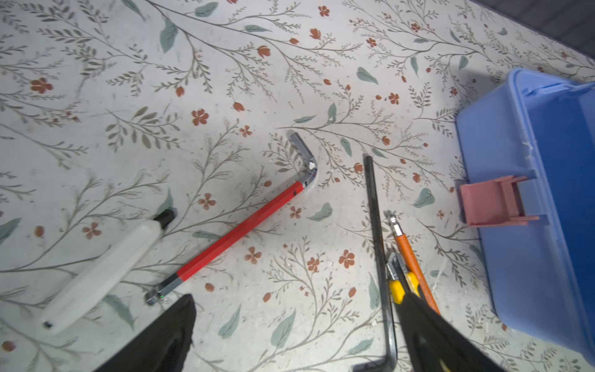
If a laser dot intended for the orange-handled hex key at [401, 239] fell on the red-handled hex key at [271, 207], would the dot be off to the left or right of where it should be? left
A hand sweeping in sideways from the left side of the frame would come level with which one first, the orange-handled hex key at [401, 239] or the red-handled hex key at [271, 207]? the red-handled hex key
